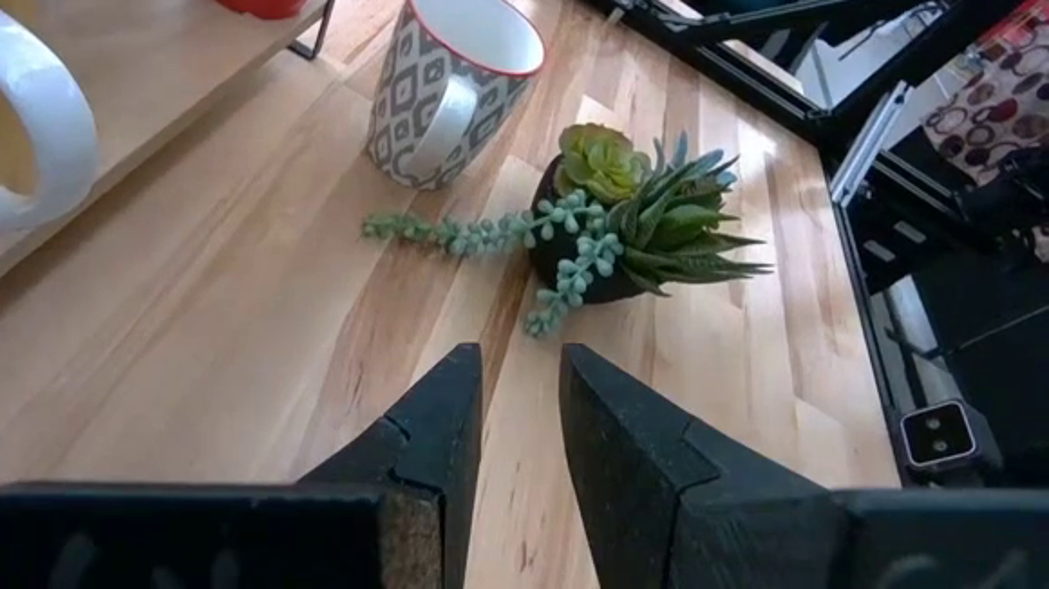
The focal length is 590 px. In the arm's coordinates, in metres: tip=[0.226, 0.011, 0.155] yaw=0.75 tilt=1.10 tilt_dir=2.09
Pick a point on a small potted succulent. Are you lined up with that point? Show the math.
Small potted succulent: pixel (617, 226)
Spot straight below the gripper: (323, 572)
Offset right in the picture ≈ 0.118 m
Offset up in the picture ≈ 0.169 m
Picture right, in the arm's axes = (cos(yaw), sin(yaw)) = (cos(0.75), sin(0.75)) = (0.732, 0.682)
Picture up, in the arm's axes = (-sin(yaw), cos(yaw)) = (-0.682, 0.732)
Move = offset right × picture right + offset up × picture up = 0.118 × (0.732, 0.682) + 0.169 × (-0.682, 0.732) = (-0.029, 0.204) m
Target = tip + move = (0.226, 0.011) + (-0.029, 0.204) = (0.197, 0.215) m
Distance to move = √((-0.029)² + 0.204²) = 0.206 m
Lined up (within 0.02 m)? 0.206 ≥ 0.02, so no
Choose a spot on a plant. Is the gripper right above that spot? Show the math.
Plant: pixel (604, 170)
Spot straight below the gripper: (323, 572)
Offset right in the picture ≈ 0.115 m
Offset up in the picture ≈ 0.211 m
Picture right, in the arm's axes = (cos(yaw), sin(yaw)) = (cos(0.75), sin(0.75)) = (0.732, 0.682)
Picture up, in the arm's axes = (-sin(yaw), cos(yaw)) = (-0.682, 0.732)
Move = offset right × picture right + offset up × picture up = 0.115 × (0.732, 0.682) + 0.211 × (-0.682, 0.732) = (-0.060, 0.233) m
Target = tip + move = (0.226, 0.011) + (-0.060, 0.233) = (0.166, 0.244) m
Distance to move = √((-0.060)² + 0.233²) = 0.241 m
Lined up (within 0.02 m)? 0.241 ≥ 0.02, so no
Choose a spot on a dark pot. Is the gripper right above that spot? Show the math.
Dark pot: pixel (608, 289)
Spot straight below the gripper: (323, 572)
Offset right in the picture ≈ 0.131 m
Offset up in the picture ≈ 0.153 m
Picture right, in the arm's axes = (cos(yaw), sin(yaw)) = (cos(0.75), sin(0.75)) = (0.732, 0.682)
Picture up, in the arm's axes = (-sin(yaw), cos(yaw)) = (-0.682, 0.732)
Move = offset right × picture right + offset up × picture up = 0.131 × (0.732, 0.682) + 0.153 × (-0.682, 0.732) = (-0.008, 0.201) m
Target = tip + move = (0.226, 0.011) + (-0.008, 0.201) = (0.218, 0.212) m
Distance to move = √((-0.008)² + 0.201²) = 0.201 m
Lined up (within 0.02 m)? 0.201 ≥ 0.02, so no
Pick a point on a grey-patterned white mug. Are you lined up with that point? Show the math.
Grey-patterned white mug: pixel (453, 82)
Spot straight below the gripper: (323, 572)
Offset right in the picture ≈ 0.009 m
Offset up in the picture ≈ 0.203 m
Picture right, in the arm's axes = (cos(yaw), sin(yaw)) = (cos(0.75), sin(0.75)) = (0.732, 0.682)
Picture up, in the arm's axes = (-sin(yaw), cos(yaw)) = (-0.682, 0.732)
Move = offset right × picture right + offset up × picture up = 0.009 × (0.732, 0.682) + 0.203 × (-0.682, 0.732) = (-0.132, 0.155) m
Target = tip + move = (0.226, 0.011) + (-0.132, 0.155) = (0.094, 0.166) m
Distance to move = √((-0.132)² + 0.155²) = 0.204 m
Lined up (within 0.02 m)? 0.204 ≥ 0.02, so no
